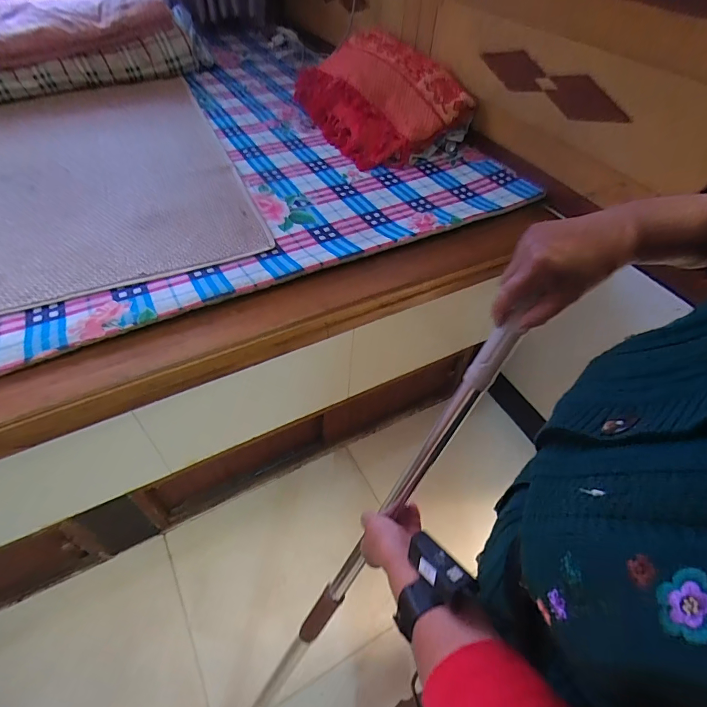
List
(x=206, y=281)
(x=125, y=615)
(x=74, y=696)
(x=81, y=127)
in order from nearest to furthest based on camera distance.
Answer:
(x=206, y=281)
(x=74, y=696)
(x=125, y=615)
(x=81, y=127)

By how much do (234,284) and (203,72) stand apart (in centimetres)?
109.8

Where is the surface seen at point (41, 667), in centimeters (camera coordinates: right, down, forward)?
(-69.5, 70.0, 91.4)

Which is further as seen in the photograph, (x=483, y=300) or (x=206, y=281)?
(x=483, y=300)

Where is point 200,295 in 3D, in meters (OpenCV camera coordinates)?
(-0.281, -0.107, 0.757)

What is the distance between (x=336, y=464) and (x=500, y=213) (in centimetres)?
87.6

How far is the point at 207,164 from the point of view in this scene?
1.083 metres

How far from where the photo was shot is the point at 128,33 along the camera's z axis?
1.307 meters

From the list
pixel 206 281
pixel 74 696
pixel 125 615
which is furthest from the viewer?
pixel 125 615

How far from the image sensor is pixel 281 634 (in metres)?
1.030

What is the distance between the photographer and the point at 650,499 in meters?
0.201

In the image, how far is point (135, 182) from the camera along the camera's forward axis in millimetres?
1015

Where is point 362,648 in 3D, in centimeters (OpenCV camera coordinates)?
(2.1, 71.9, 100.1)

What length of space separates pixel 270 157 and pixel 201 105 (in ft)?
1.359

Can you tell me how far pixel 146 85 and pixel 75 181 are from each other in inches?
24.76

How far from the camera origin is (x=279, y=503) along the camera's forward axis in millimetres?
1235

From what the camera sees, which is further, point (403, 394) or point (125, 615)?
point (403, 394)

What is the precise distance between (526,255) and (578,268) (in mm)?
45

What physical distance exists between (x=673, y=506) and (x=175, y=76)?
1.775 m

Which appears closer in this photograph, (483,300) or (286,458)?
(483,300)

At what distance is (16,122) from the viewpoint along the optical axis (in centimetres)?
119.9

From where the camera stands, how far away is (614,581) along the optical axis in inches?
7.55

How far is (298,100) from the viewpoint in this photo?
1.310 m
